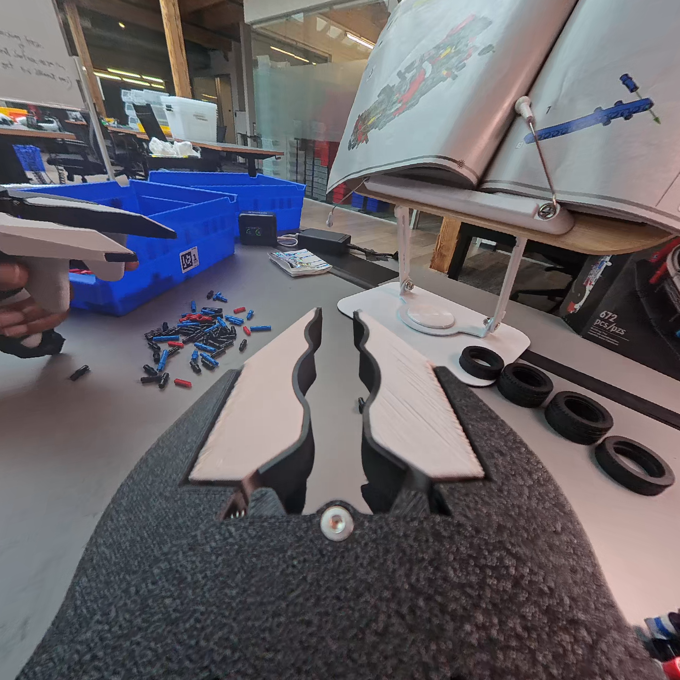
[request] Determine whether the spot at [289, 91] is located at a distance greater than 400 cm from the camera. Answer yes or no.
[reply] Yes.
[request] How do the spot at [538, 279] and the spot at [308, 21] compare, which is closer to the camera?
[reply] The spot at [538, 279].
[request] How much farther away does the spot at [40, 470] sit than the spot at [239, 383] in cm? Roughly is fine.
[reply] 9 cm.
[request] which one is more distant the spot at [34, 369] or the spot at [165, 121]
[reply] The spot at [165, 121].
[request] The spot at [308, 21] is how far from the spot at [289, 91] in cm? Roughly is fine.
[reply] 87 cm.
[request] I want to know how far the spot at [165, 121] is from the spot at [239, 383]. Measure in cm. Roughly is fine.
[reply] 587 cm.
